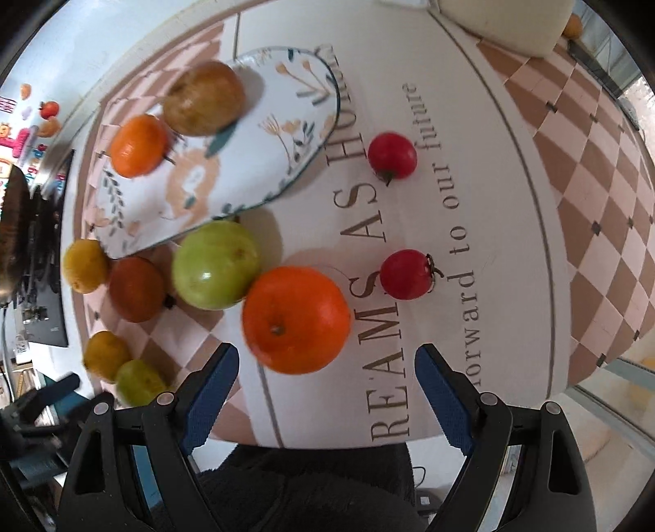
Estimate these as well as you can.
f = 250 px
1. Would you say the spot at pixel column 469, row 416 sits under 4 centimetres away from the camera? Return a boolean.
False
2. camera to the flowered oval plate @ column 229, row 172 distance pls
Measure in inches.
6.7 inches.
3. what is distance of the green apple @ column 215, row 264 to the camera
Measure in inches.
5.1 inches.
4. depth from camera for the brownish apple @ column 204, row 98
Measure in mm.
124 millimetres.
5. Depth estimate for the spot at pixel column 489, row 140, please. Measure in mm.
138 millimetres.
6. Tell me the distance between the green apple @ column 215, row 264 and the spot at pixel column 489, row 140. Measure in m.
0.205 metres.
